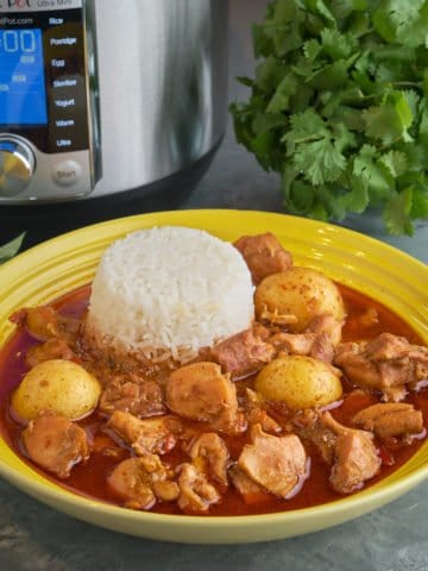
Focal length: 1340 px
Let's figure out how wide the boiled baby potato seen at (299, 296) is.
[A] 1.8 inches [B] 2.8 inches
[A] 1.8 inches

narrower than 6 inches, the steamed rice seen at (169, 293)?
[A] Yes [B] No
[A] Yes

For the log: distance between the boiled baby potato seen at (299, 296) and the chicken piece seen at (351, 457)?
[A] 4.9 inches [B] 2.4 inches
[A] 4.9 inches

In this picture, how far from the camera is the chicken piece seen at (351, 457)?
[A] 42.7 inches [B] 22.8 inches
[B] 22.8 inches

